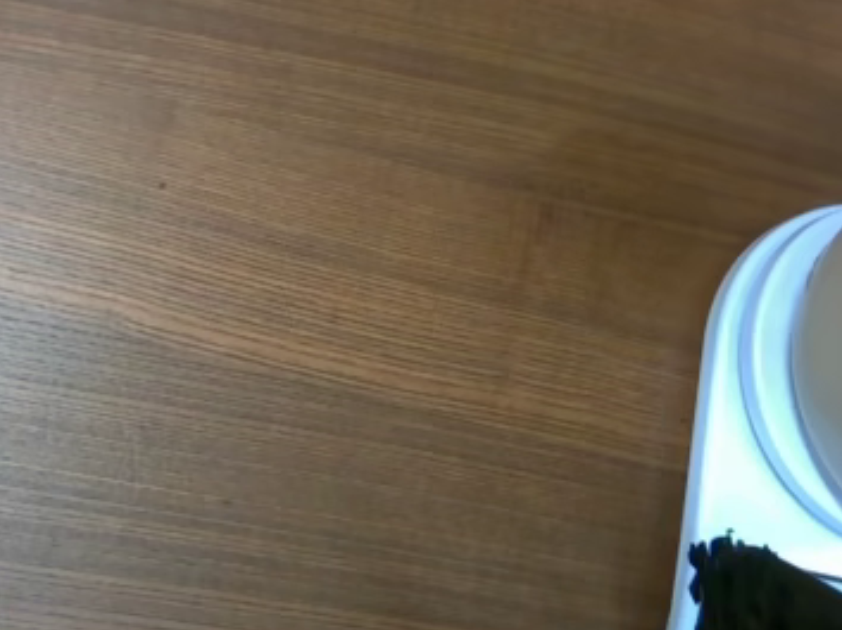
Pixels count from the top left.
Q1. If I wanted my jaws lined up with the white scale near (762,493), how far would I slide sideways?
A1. 6.4 in right

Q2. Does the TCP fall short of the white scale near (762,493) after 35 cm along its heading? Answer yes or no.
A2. no

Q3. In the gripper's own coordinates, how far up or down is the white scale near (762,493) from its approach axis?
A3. 5.1 in down

